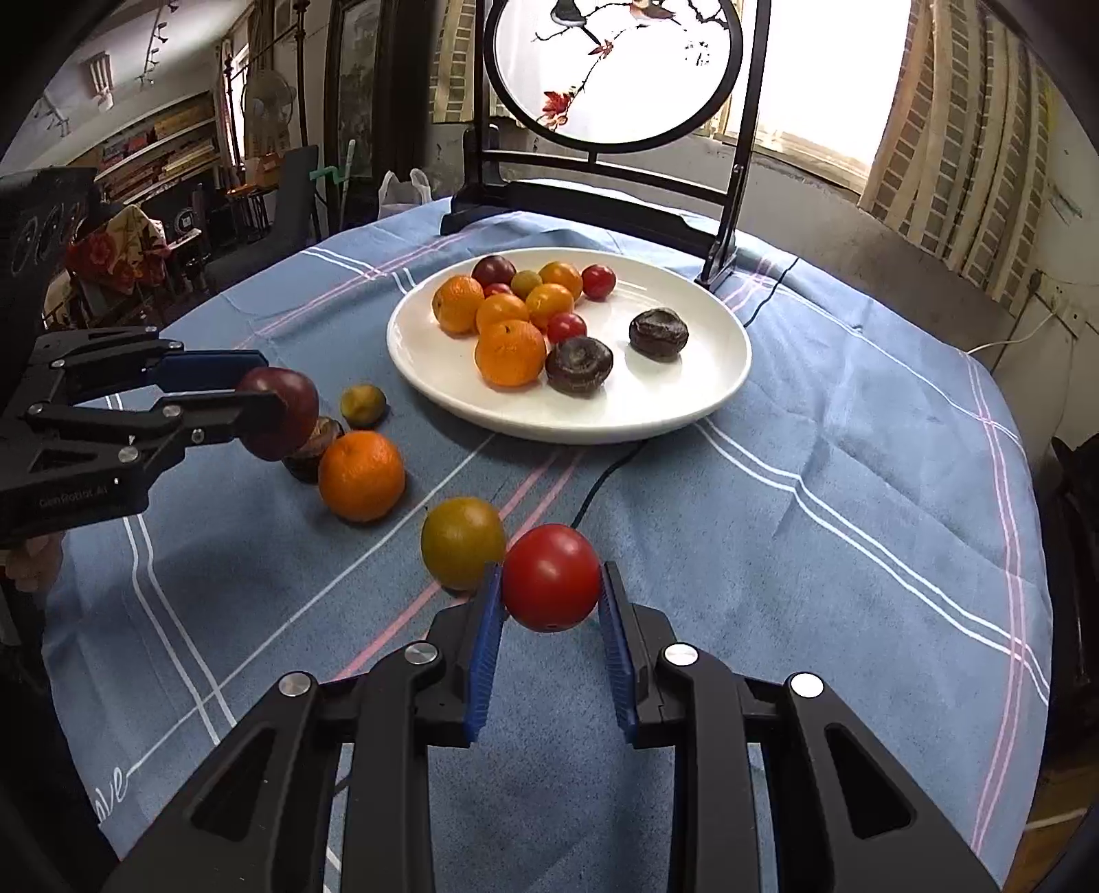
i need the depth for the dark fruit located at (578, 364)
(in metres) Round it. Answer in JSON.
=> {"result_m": 0.25}
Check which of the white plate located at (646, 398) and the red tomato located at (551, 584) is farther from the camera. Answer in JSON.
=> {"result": "white plate"}
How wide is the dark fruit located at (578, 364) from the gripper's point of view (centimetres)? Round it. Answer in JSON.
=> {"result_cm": 4}
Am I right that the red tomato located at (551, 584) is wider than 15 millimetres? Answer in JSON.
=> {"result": true}
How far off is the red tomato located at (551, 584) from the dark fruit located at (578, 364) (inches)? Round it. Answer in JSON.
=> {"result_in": 7}
